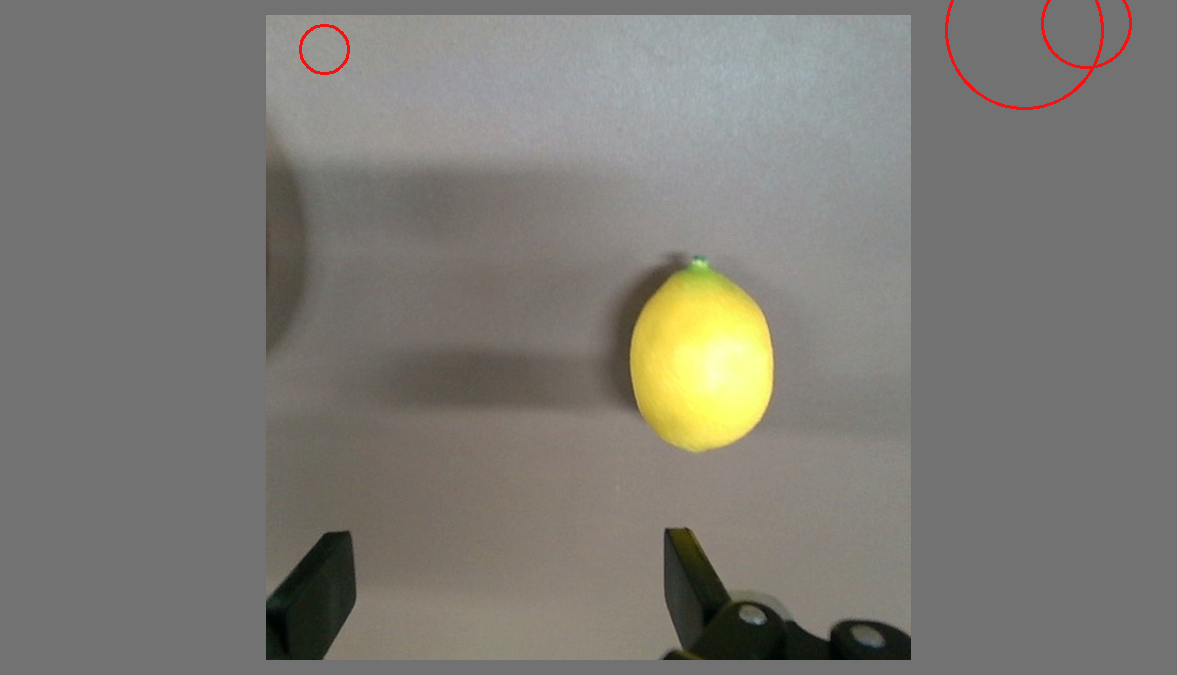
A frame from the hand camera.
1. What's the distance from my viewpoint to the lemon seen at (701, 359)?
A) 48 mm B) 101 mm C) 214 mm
C
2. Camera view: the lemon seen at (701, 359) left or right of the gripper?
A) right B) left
A
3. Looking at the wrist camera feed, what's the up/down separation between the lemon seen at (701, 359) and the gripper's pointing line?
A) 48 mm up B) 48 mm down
A
